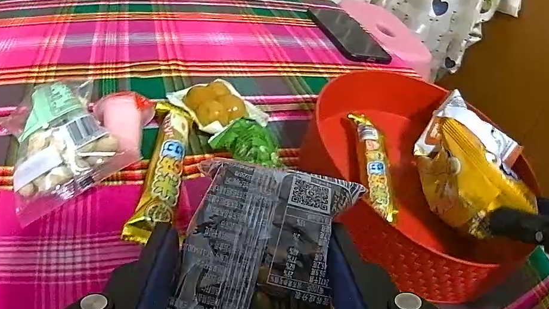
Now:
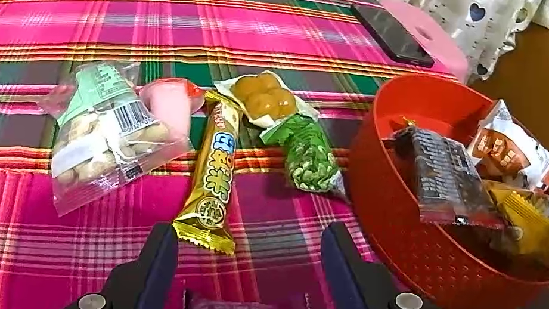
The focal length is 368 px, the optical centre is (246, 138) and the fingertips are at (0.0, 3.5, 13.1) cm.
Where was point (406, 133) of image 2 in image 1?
[353, 128]
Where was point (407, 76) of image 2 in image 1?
[354, 72]
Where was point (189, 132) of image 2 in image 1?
[141, 142]
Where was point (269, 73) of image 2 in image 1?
[220, 81]
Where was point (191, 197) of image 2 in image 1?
[140, 202]
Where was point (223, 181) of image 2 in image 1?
[170, 186]
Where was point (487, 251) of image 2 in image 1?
[448, 237]
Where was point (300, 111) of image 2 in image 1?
[249, 115]
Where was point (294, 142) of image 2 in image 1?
[238, 144]
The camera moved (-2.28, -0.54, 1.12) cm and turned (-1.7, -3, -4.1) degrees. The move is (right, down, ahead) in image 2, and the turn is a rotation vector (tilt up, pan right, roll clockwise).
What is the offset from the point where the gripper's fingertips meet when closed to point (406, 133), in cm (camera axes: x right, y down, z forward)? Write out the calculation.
Match in image 1: (353, 128)
Lens distortion: too large to triangulate
Estimated depth ≈ 23.0 cm
Right of the camera ≈ 10.7 cm
Down from the camera ≈ -0.4 cm
Offset = (right, down, depth) - fingertips = (10.7, -0.4, 23.0) - (0.0, 3.5, 13.1) = (10.7, -3.9, 9.9) cm
Is that point where the fingertips would close? no
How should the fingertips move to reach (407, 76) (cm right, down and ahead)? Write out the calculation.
Match in image 1: (354, 72)
Lens distortion: too large to triangulate
Estimated depth ≈ 29.5 cm
Right of the camera ≈ 14.0 cm
Down from the camera ≈ -5.5 cm
Offset = (right, down, depth) - fingertips = (14.0, -5.5, 29.5) - (0.0, 3.5, 13.1) = (14.0, -9.0, 16.4) cm
Is that point where the fingertips would close? no
